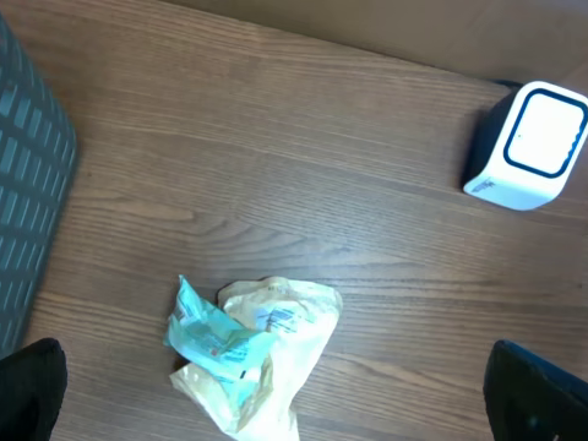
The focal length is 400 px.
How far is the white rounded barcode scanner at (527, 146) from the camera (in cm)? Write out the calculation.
Physical span: about 14.0 cm
Endpoints: (506, 206), (550, 84)
Span in the image = sqrt((550 - 506)^2 + (206 - 84)^2) = 130 px
Distance = focal length * physical span / span in the image = 400 * 14.0 / 130 = 43.1 cm
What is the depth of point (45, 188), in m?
0.384
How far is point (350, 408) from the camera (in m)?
0.441
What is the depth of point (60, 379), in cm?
9.5
